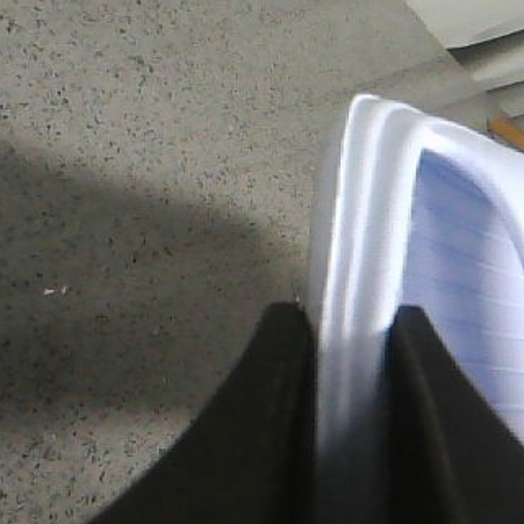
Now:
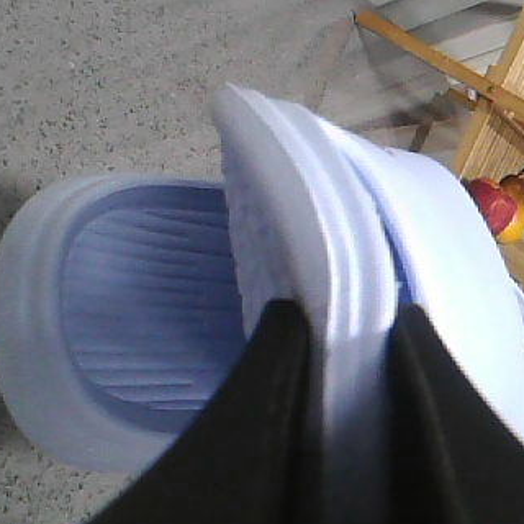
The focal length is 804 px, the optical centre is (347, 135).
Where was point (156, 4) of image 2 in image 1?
[307, 85]
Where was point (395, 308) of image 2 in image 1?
moved
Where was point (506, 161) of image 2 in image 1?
out of view
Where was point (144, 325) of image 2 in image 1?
hidden
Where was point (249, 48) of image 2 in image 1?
hidden
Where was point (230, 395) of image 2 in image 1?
on the gripper
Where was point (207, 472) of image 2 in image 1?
on the gripper
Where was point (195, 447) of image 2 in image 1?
on the gripper
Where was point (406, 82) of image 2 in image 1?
out of view
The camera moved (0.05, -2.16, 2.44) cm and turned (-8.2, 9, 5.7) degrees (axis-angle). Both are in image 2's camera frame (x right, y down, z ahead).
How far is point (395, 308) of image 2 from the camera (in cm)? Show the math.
Match in image 1: it moved, so can't triangulate
Depth ≈ 10.8 cm
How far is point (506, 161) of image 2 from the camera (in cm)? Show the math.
Match in image 1: out of view, so can't triangulate
Depth ≈ 102.4 cm
